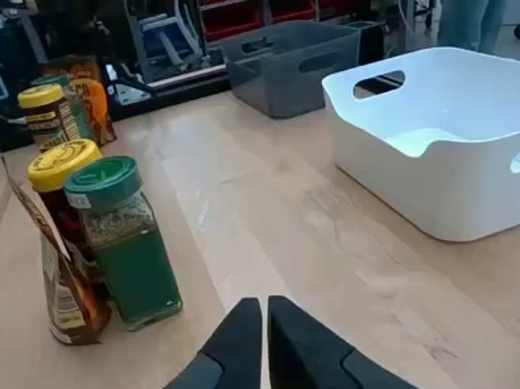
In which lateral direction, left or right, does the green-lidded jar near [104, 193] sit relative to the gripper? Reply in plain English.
Left for the green-lidded jar near [104, 193].
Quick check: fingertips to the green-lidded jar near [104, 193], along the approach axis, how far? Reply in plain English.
Roughly 13.3 cm.
